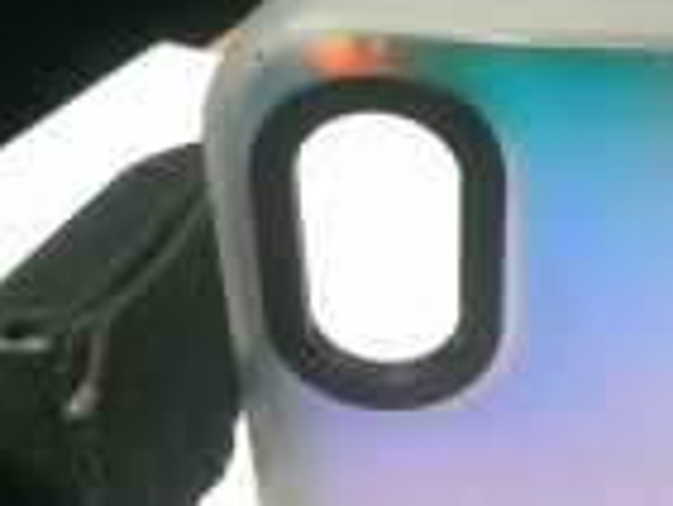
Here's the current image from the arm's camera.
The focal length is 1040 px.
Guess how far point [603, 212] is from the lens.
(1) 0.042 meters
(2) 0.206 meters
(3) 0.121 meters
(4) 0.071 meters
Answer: (4)
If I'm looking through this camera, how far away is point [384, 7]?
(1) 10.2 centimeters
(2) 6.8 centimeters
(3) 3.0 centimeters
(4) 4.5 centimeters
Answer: (2)
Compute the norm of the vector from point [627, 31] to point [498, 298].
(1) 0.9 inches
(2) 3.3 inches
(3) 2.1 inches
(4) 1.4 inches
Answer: (1)
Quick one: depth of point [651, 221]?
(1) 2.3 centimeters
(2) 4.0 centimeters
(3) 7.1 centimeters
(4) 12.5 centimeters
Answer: (3)
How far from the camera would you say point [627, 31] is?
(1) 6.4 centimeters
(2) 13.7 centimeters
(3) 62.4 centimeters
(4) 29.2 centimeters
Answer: (1)
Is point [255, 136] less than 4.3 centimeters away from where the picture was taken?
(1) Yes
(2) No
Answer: (2)
